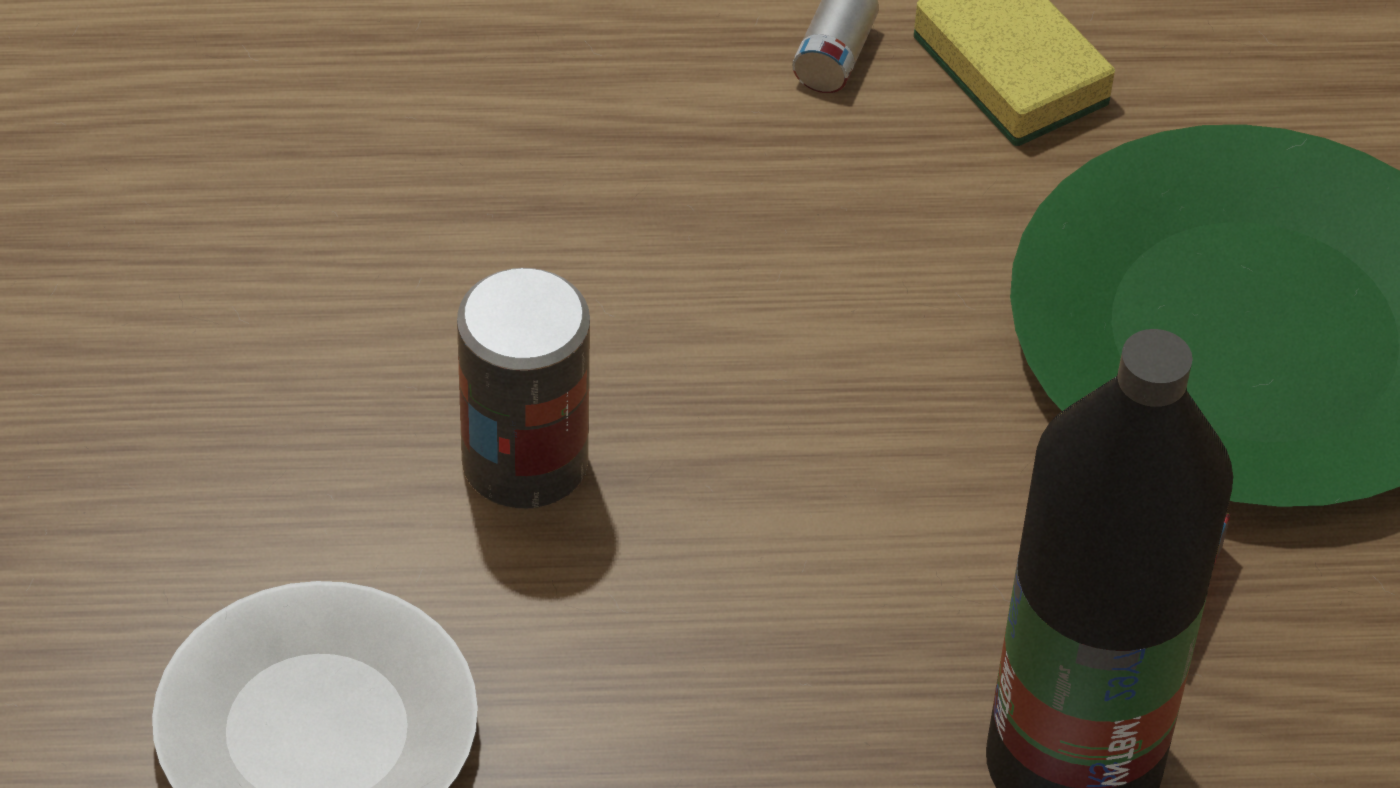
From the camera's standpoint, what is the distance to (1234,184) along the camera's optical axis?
1.993 metres

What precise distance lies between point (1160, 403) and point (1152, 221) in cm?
47.0

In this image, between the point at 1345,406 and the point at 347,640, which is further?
the point at 1345,406

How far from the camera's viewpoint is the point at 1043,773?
1.704 m

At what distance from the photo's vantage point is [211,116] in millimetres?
2016

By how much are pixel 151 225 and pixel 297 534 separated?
23.0 cm

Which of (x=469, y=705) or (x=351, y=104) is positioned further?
(x=351, y=104)

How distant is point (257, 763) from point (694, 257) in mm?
399

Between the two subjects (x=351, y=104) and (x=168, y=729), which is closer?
(x=168, y=729)

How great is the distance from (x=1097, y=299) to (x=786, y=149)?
0.202m

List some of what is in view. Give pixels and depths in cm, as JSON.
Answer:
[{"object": "plate", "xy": [1240, 290], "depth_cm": 195.3}]

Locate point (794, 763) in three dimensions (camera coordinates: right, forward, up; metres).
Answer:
(0.046, 1.755, -0.182)

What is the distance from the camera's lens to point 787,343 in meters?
1.924

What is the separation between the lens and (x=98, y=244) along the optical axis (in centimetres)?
195.3

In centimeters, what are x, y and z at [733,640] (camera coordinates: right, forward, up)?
(1.7, 180.0, -12.4)

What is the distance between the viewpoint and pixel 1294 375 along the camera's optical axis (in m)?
1.916

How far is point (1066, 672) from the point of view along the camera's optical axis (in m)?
1.637

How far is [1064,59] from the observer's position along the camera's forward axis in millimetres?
2025
